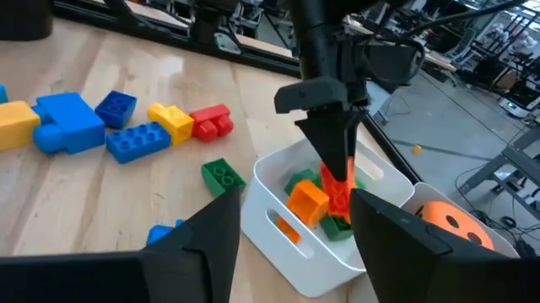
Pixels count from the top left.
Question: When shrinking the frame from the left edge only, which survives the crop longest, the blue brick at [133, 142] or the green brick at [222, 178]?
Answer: the green brick

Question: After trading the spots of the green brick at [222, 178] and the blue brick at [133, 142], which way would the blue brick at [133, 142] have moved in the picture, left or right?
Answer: right

